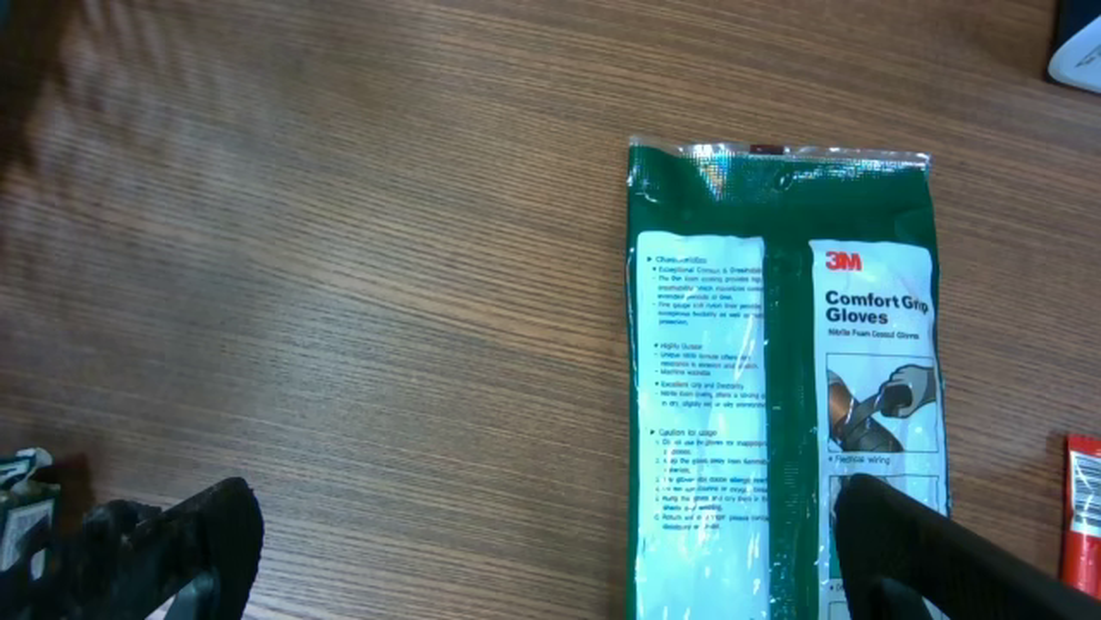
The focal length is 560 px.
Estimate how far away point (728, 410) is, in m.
0.219
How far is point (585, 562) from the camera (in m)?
0.224
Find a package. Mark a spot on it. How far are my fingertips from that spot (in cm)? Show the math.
Where the fingertips would meet: pixel (547, 509), depth ≈ 9.5 cm
Package: pixel (785, 371), depth ≈ 22.2 cm
Forward = object depth - fingertip depth = 22.2 - 9.5 = 12.7 cm
Right of the fingertips ≈ 9.3 cm
Down from the fingertips ≈ -1.0 cm
Straight-line distance = √(forward² + right² + down²) = √(12.7² + 9.3² + (-1.0)²) = 15.8 cm
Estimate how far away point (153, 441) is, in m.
0.222
